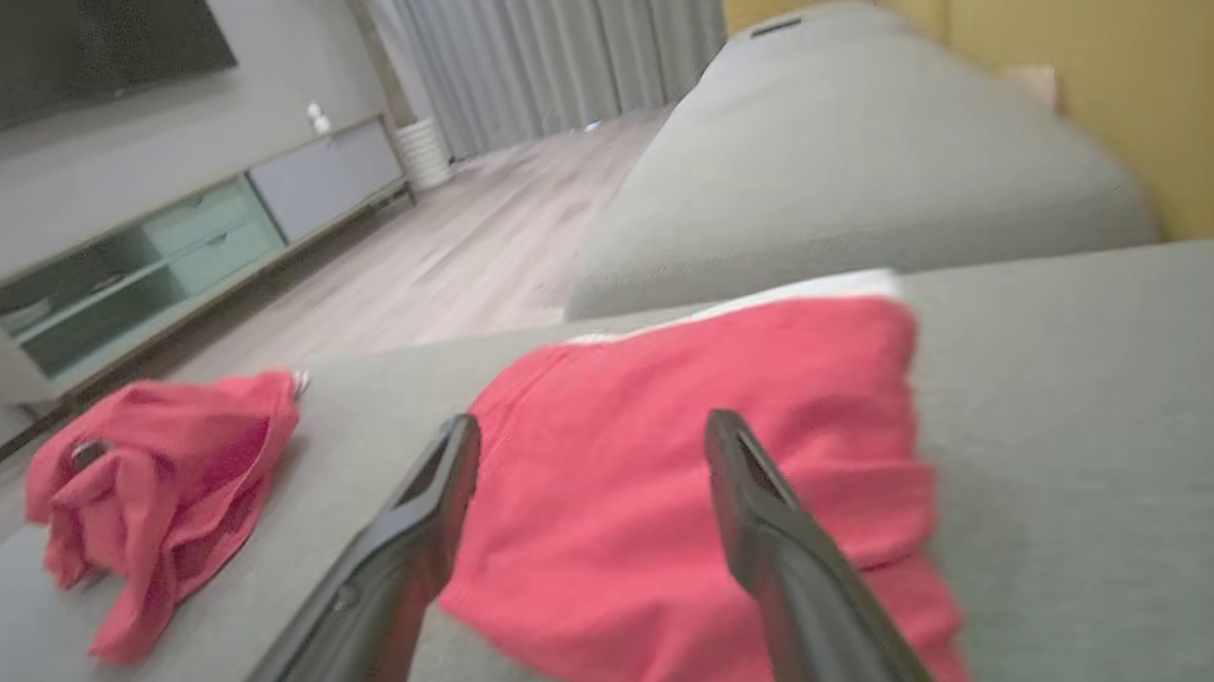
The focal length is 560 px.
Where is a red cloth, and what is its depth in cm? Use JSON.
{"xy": [148, 517], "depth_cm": 27.8}
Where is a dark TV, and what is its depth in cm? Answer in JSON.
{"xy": [23, 25], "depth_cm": 167.9}
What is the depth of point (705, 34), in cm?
315.9
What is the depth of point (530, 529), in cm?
17.9
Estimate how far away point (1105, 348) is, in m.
0.241
